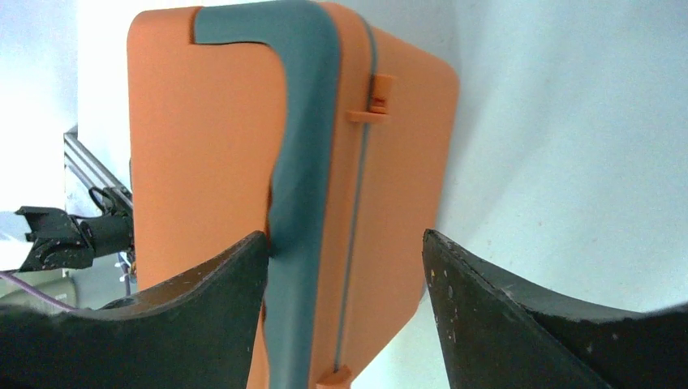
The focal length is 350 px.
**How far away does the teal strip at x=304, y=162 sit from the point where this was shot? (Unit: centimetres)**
13

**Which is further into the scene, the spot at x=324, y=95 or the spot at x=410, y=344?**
spot at x=410, y=344

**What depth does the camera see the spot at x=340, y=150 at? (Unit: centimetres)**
13

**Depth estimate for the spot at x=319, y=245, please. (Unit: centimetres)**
14

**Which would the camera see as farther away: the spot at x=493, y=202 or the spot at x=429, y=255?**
spot at x=493, y=202

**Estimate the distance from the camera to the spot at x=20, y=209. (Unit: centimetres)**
46

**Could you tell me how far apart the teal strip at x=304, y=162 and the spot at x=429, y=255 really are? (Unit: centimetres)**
6

